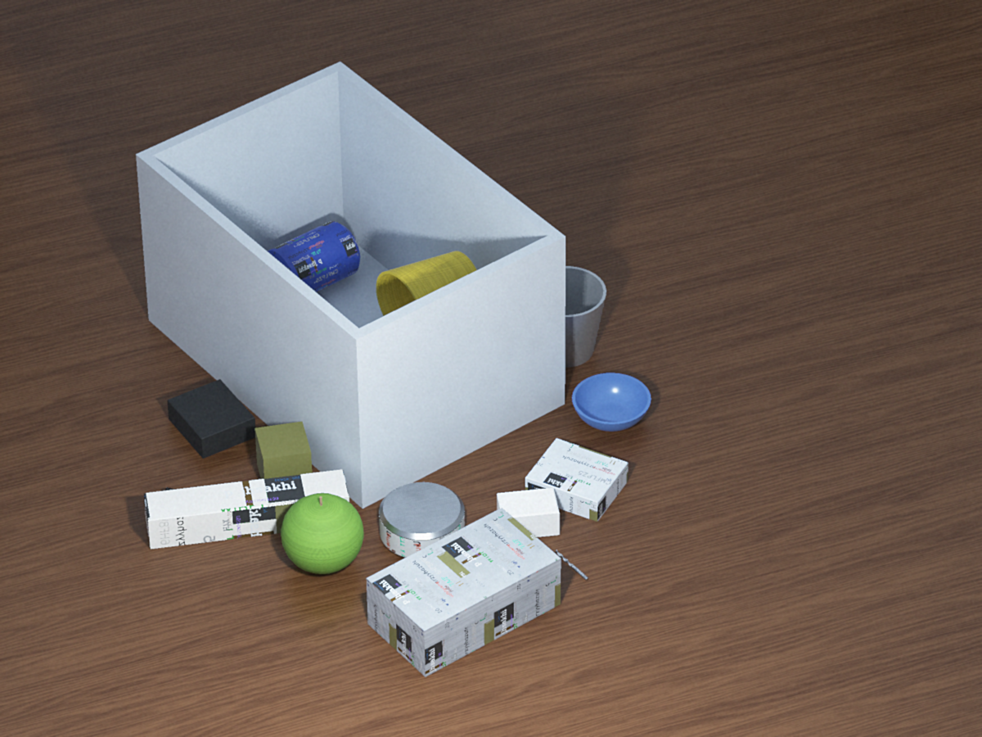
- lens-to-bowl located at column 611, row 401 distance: 4.30 metres.
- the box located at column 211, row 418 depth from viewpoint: 4.25 metres.
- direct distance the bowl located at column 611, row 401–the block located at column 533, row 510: 0.22 metres.
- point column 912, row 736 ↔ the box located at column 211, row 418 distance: 0.81 metres.
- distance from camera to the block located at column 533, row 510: 4.13 metres.
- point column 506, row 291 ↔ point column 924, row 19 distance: 0.89 metres.
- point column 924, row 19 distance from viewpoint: 4.83 metres.
